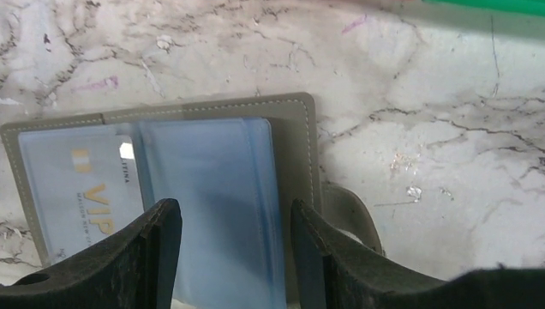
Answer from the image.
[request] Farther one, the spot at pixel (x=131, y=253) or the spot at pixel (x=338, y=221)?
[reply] Farther: the spot at pixel (x=338, y=221)
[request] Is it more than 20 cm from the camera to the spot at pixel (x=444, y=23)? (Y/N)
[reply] N.
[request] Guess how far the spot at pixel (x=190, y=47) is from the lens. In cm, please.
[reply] Its depth is about 16.5 cm.
